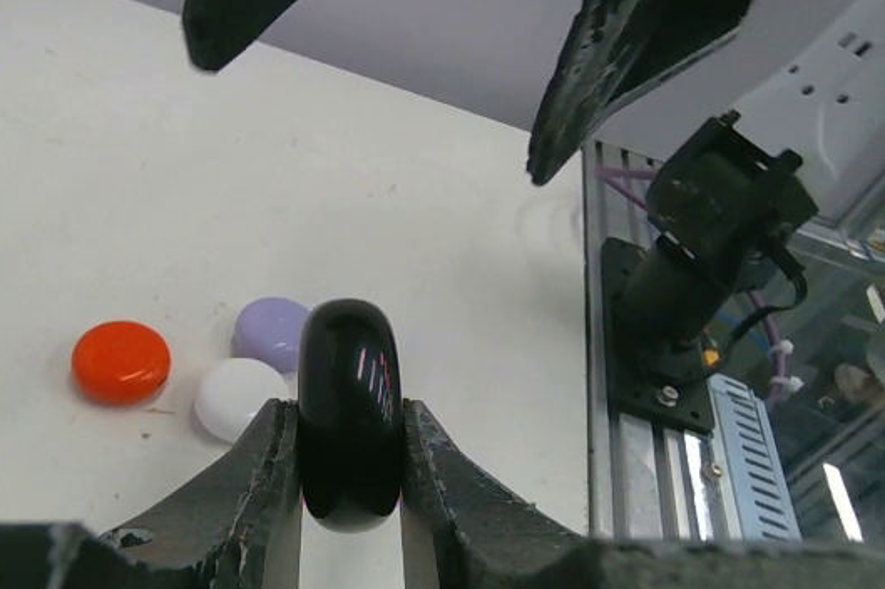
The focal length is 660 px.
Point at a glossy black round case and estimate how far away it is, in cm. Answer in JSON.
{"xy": [350, 368], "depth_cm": 12.4}
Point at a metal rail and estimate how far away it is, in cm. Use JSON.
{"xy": [654, 466], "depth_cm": 39.6}
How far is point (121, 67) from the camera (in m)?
0.59
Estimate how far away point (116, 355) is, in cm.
33.3
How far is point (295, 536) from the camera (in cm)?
11.8
